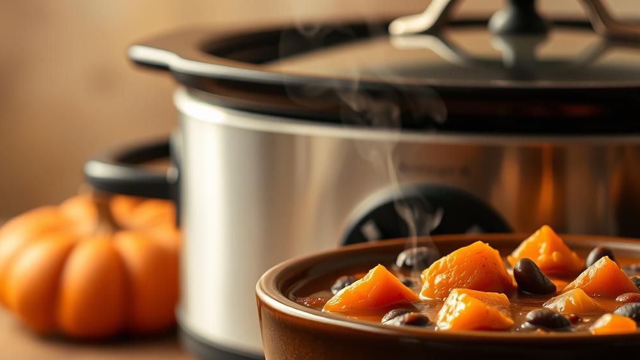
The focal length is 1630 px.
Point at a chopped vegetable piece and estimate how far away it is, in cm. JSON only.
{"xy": [371, 292], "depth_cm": 47.6}
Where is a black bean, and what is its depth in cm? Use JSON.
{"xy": [546, 320], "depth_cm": 44.5}
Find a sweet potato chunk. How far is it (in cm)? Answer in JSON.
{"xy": [466, 271], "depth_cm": 48.4}
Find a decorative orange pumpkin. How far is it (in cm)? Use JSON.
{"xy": [89, 267], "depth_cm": 95.4}
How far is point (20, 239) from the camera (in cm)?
100.4
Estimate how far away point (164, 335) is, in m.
0.974
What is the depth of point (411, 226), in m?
0.705
